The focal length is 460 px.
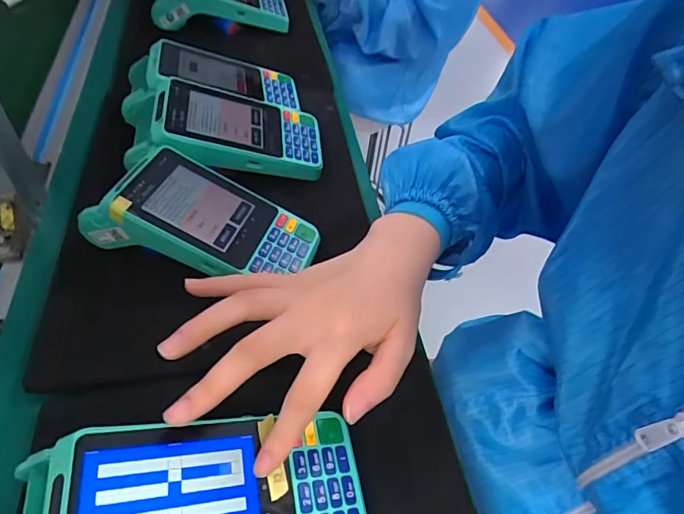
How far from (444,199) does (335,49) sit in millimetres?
678

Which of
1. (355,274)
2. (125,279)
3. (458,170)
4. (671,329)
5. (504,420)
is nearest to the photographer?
(671,329)

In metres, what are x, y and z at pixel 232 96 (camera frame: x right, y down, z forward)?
(-0.104, -0.152, 0.436)

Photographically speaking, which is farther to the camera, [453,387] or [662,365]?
[453,387]

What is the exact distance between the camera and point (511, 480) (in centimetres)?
36.0

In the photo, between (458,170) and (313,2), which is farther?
(313,2)

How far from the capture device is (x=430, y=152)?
0.336 meters

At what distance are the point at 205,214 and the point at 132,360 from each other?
0.115 m

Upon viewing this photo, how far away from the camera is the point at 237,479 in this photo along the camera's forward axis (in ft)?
0.763

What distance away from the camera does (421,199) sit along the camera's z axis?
32.3 centimetres

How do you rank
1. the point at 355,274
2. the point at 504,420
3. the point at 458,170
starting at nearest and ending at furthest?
the point at 355,274 < the point at 458,170 < the point at 504,420

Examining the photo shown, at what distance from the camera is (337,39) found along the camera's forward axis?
0.924m

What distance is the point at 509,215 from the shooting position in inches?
15.79

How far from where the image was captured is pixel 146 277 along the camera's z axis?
1.158 ft

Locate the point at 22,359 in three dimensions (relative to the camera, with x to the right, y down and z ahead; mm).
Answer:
(-216, 69, 310)

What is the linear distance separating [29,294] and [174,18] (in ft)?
1.420

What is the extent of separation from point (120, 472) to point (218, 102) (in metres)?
0.320

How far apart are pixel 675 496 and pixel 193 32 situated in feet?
2.268

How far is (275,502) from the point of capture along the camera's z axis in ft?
0.761

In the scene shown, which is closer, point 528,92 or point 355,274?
point 355,274

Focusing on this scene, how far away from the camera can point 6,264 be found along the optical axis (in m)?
0.366

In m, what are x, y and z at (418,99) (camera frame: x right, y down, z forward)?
(0.165, -0.341, 0.993)

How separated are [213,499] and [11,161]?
0.312 meters
